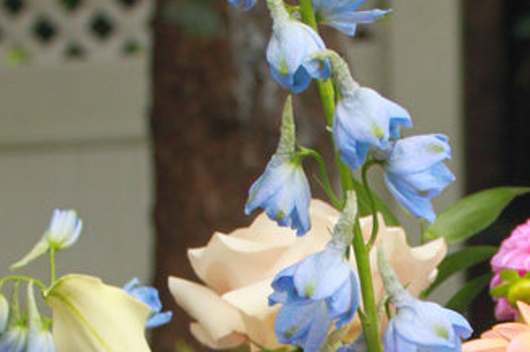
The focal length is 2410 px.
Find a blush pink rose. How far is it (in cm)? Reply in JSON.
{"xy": [262, 259], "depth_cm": 104.0}
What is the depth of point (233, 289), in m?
1.051
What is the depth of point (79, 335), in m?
1.009
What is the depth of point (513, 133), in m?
4.092
